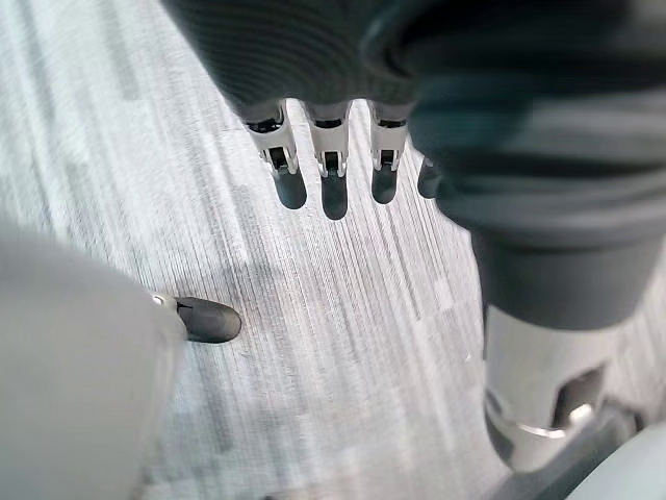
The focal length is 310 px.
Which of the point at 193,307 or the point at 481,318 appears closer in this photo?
the point at 193,307

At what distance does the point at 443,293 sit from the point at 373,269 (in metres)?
0.188

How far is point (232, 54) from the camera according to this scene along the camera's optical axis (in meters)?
0.067

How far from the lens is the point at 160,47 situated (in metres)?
0.534

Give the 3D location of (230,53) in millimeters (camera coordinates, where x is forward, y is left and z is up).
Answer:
(67, 24, 44)

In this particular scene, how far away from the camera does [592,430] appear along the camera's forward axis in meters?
0.835

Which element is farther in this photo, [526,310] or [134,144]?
[134,144]

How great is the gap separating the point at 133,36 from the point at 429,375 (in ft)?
2.702

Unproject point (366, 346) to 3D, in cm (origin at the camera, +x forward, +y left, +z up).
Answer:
(61.1, -4.8, -17.1)

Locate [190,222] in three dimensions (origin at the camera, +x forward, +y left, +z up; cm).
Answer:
(51.9, 25.0, 6.0)

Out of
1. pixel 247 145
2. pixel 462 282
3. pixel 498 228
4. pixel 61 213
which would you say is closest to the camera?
pixel 498 228

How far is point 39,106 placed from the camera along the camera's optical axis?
463 mm

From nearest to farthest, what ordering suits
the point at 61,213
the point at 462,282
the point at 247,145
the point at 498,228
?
the point at 498,228 < the point at 61,213 < the point at 247,145 < the point at 462,282

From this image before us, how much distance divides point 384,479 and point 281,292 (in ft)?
1.325

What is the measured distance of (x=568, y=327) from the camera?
0.062m

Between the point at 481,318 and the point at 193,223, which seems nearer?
the point at 193,223

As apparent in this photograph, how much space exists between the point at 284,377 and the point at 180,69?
22.14 inches

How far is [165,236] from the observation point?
503 millimetres

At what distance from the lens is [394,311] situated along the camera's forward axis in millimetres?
645

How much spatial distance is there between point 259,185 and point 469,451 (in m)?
0.705

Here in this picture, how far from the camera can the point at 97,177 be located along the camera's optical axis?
481mm

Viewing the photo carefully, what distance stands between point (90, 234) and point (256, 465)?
44.4 centimetres

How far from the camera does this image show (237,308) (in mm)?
531
